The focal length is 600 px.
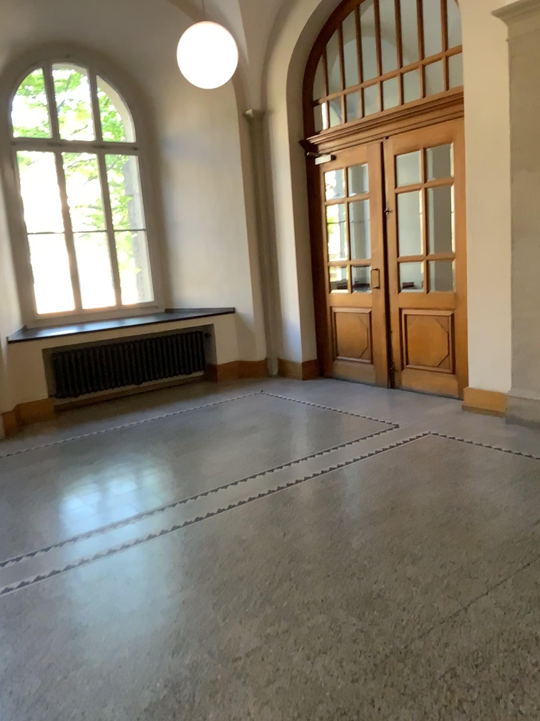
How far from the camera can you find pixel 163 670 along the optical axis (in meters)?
2.34

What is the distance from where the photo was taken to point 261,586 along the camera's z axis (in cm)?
288

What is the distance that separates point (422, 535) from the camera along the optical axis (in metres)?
3.25

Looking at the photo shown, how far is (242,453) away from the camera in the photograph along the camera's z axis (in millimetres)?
4820

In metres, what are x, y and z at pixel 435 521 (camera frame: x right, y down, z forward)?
(0.95, 0.96, 3.40)

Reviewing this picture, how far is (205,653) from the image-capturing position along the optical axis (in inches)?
95.1

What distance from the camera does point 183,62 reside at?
4.75 m

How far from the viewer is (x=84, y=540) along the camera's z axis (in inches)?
137

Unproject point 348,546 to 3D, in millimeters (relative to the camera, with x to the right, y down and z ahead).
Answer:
(427, 1032, 3191)

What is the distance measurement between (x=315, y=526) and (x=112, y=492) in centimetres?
152

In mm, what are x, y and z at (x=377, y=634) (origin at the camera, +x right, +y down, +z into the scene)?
(444, 1152, 2455)

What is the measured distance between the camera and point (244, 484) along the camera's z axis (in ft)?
13.7

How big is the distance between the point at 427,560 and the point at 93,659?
1618 millimetres

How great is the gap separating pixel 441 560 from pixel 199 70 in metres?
3.97

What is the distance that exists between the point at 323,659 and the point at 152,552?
1.29m

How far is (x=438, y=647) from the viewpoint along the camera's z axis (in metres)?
2.34
